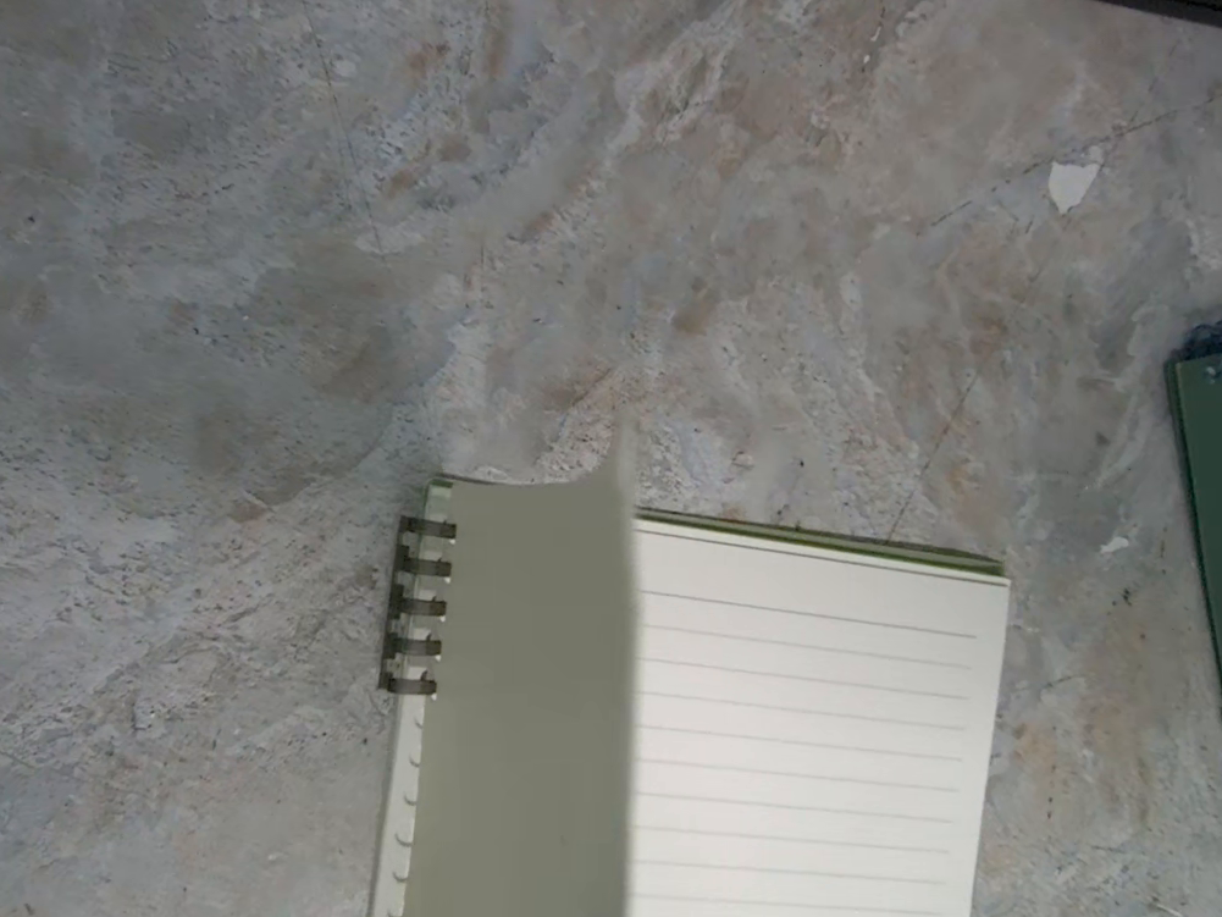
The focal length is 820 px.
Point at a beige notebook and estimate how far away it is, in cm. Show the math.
Location: (785, 771)
Edges: (383, 833), (970, 894)
Size in pixels = sqrt((970 - 383)**2 + (894 - 833)**2) = 590 px
Physical size ~ 18.2 cm
Distance = focal length * physical size / size in pixels = 820 * 18.2 / 590 = 25.3 cm
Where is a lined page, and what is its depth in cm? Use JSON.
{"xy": [818, 684], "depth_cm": 24.9}
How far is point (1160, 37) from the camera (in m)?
0.279
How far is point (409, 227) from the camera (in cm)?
22.7
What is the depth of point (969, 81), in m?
0.264
